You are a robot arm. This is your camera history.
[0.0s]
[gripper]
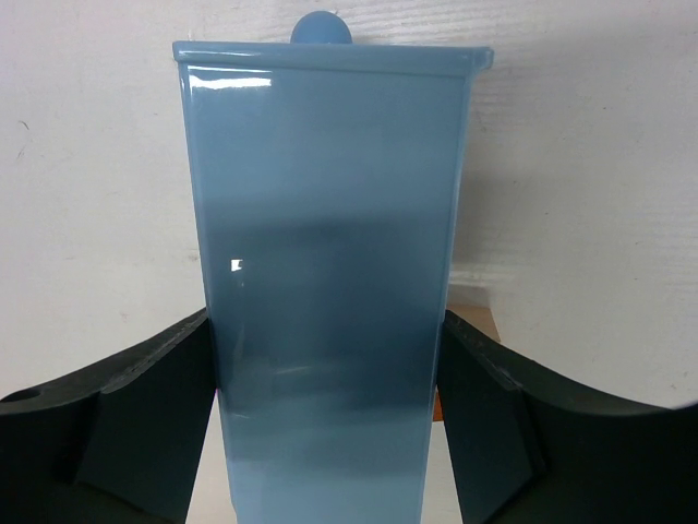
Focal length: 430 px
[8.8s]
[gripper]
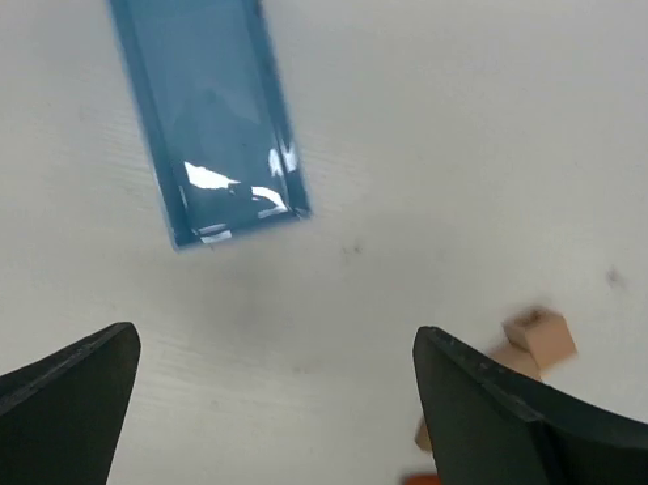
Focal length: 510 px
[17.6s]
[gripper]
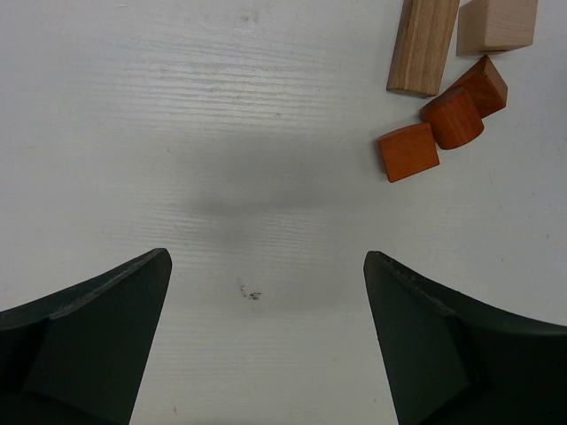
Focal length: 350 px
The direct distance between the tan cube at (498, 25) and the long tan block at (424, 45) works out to 4.0 centimetres.
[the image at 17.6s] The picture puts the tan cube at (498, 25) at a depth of 19.8 centimetres.
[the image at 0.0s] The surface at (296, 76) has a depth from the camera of 9.8 centimetres.
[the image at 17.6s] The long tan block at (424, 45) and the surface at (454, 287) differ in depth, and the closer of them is the long tan block at (424, 45).
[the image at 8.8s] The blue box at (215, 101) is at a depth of 32.8 centimetres.
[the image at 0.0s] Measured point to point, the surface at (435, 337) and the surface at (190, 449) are 7.6 centimetres apart.
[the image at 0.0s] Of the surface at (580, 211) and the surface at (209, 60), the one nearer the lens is the surface at (209, 60).
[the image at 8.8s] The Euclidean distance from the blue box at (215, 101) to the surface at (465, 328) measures 23.1 centimetres.
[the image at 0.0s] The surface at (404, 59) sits 9.6 centimetres from the camera.
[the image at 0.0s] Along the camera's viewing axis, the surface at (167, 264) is 22.1 centimetres out.
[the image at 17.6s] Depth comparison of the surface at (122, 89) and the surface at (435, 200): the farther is the surface at (435, 200).
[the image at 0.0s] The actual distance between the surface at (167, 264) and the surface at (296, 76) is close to 15.3 centimetres.
